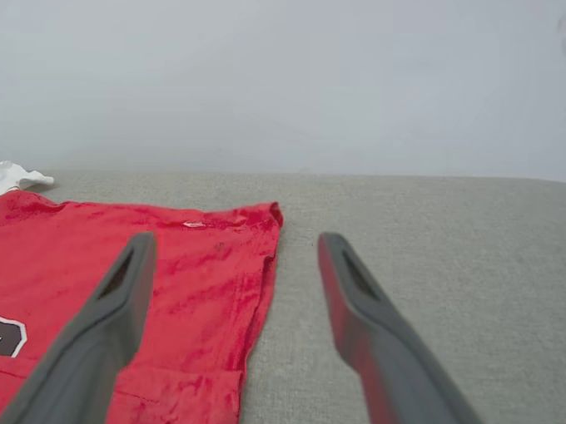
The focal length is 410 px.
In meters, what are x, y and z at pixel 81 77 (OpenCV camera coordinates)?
(-0.295, -0.198, 0.565)

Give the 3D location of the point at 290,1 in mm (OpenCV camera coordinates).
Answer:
(8, -258, 503)

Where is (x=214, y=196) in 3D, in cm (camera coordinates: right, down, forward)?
(-6.7, -1.5, 39.0)

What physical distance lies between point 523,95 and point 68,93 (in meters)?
0.626

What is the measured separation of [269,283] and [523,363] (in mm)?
153

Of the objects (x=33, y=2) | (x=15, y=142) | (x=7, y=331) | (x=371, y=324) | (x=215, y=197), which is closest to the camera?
(x=371, y=324)

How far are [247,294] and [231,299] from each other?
0.011 meters

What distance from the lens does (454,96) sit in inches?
21.89

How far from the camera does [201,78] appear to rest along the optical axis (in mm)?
557

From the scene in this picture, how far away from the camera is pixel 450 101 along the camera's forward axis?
22.05 inches

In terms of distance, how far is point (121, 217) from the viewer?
341 millimetres

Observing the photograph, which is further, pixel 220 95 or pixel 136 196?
pixel 220 95

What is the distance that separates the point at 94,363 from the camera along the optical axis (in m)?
0.067

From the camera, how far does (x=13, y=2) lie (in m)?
0.512

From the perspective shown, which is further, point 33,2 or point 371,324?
point 33,2

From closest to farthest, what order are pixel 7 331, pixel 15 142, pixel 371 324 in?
1. pixel 371 324
2. pixel 7 331
3. pixel 15 142

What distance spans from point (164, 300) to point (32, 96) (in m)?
0.503

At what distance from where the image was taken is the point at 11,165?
0.473 metres

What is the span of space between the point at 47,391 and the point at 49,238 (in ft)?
1.010

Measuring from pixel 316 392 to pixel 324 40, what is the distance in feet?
1.447

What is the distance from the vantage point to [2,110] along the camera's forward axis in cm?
59.9

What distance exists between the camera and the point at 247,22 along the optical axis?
20.35 inches

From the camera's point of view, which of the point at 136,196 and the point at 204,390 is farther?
the point at 136,196
